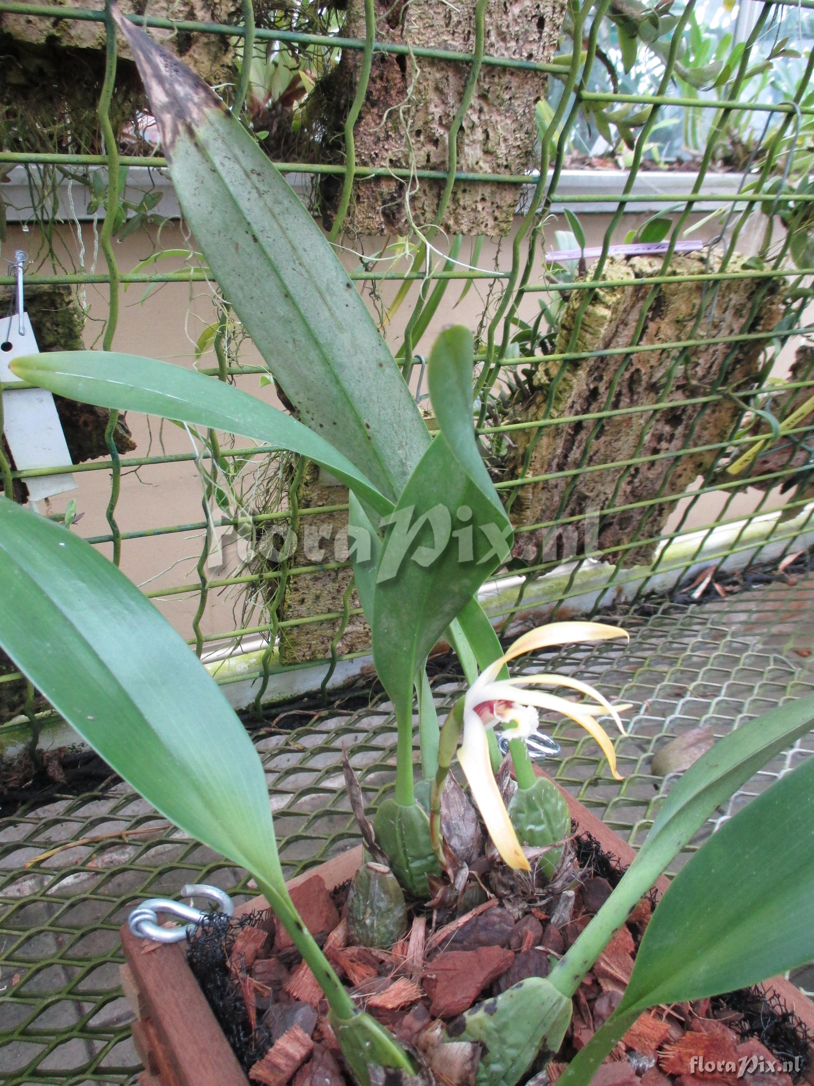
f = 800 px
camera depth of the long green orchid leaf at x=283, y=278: 297 millimeters
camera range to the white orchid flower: 248 millimeters
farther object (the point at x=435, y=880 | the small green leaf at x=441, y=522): the point at x=435, y=880
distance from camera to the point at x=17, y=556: 237 millimeters
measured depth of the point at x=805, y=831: 242 millimeters
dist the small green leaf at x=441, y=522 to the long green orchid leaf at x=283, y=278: 123 millimeters
